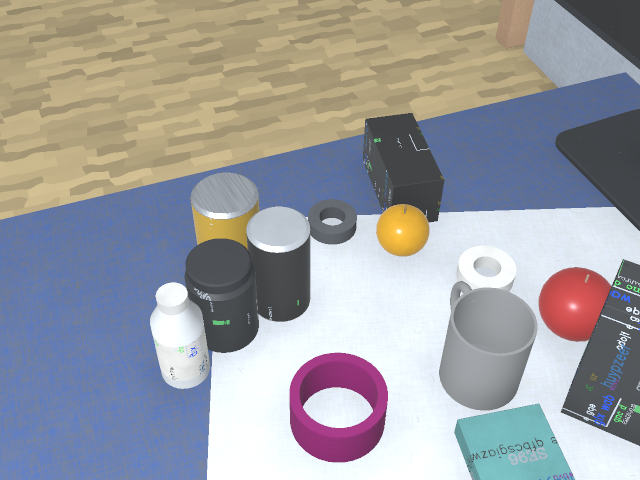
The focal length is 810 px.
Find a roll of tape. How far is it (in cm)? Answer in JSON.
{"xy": [490, 261], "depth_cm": 94.7}
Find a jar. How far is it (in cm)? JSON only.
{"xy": [224, 293], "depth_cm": 79.5}
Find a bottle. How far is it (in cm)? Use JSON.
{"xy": [179, 337], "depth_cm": 77.5}
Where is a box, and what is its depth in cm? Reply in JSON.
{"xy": [402, 164], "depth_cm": 97.5}
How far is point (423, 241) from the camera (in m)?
0.939
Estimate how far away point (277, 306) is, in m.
0.872
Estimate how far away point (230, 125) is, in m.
2.358
